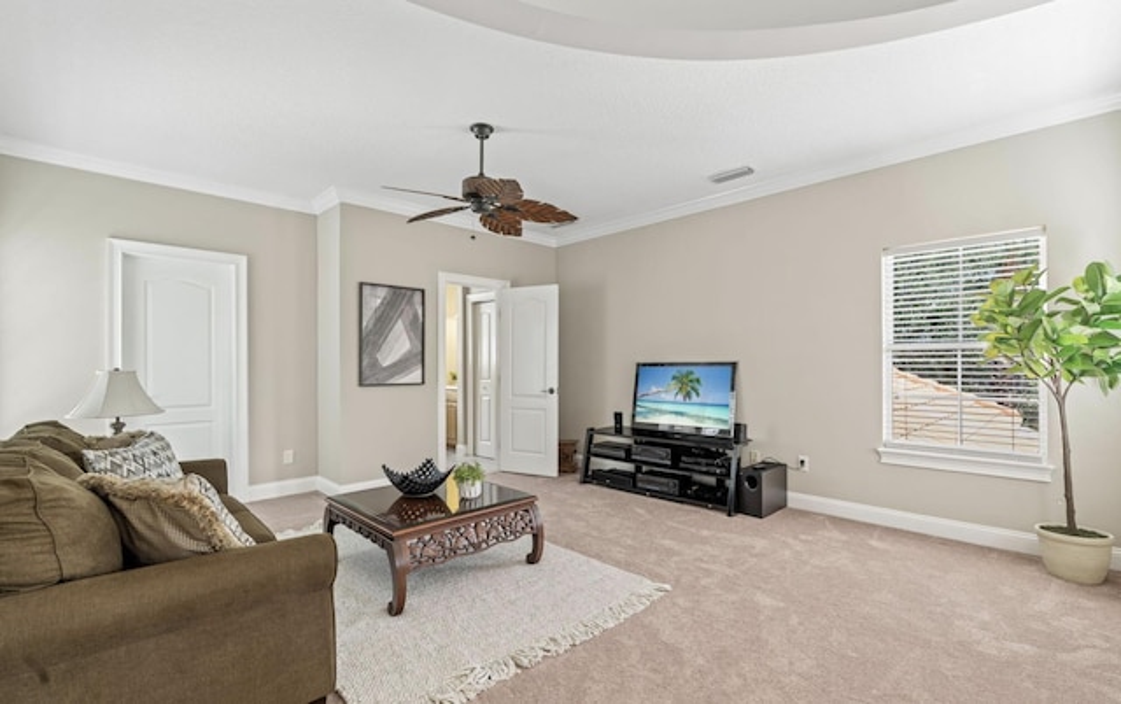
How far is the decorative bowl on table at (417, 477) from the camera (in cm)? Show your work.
Opposite edges: (384, 474), (453, 466)
True size ~ 38.8 cm
Size in pixels = sqrt((453 - 384)**2 + (474 - 466)**2) = 69 px
Focal length ~ 540 px
Distance = focal length * true size / size in pixels = 540 * 38.8 / 69 = 303.7 cm
